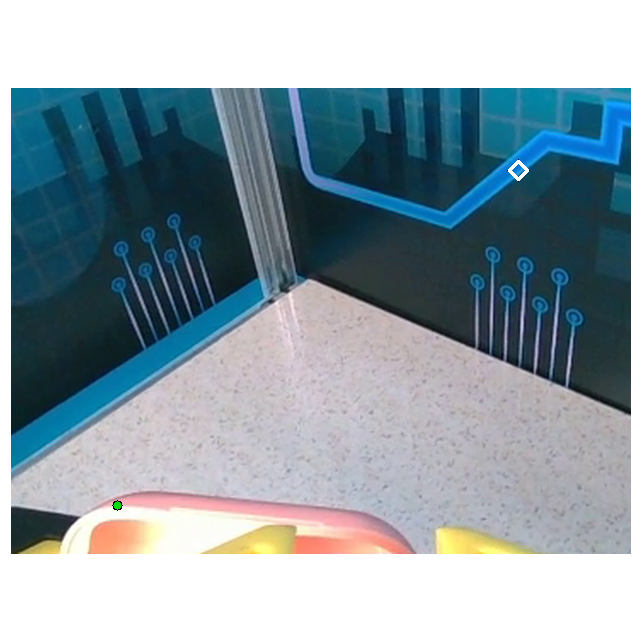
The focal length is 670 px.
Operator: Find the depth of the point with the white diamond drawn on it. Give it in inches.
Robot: 23.1 inches.
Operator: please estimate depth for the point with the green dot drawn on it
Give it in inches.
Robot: 4.4 inches.
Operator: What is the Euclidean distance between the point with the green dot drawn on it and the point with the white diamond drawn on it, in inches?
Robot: 21.5 inches.
